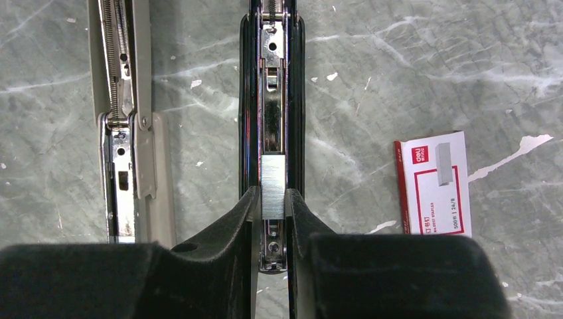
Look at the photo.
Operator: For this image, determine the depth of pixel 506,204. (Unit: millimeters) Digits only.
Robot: 188
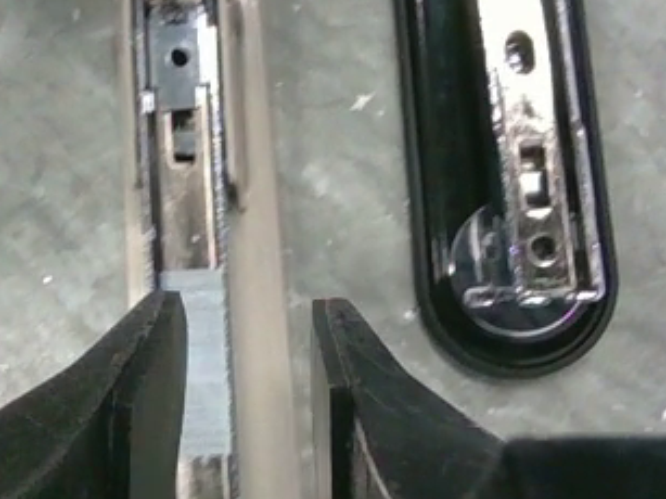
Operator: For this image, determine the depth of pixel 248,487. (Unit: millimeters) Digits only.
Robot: 207
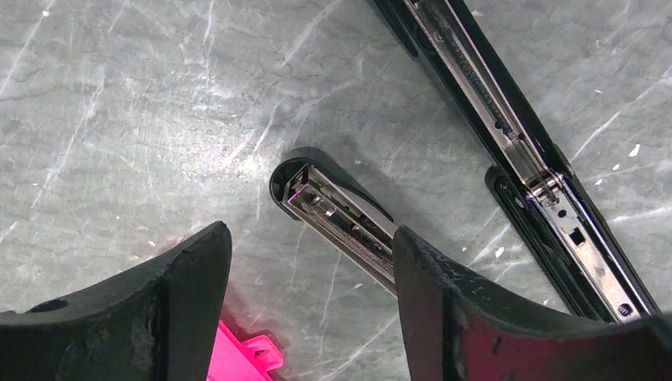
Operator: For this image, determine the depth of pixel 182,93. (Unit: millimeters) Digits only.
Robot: 187
